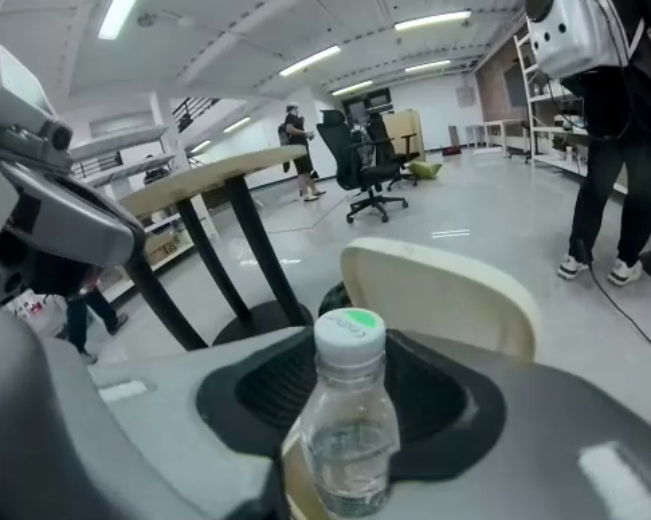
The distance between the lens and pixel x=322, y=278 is 1.32 meters.
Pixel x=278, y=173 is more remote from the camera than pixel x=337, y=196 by 1.95 meters.
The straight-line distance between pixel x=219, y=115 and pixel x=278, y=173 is 2.29 meters.
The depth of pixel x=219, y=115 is 4.38 meters.
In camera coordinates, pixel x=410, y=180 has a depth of 2.74 meters.
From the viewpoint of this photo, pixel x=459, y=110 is 4.32 meters away.
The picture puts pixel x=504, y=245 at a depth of 0.93 meters.
